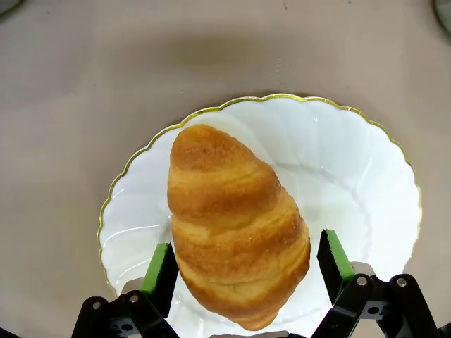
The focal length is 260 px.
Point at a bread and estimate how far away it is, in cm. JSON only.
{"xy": [236, 219], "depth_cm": 10.1}
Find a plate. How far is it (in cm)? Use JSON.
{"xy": [366, 177], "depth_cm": 13.3}
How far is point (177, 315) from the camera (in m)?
0.180
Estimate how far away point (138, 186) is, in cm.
13.3
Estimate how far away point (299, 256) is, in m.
0.116
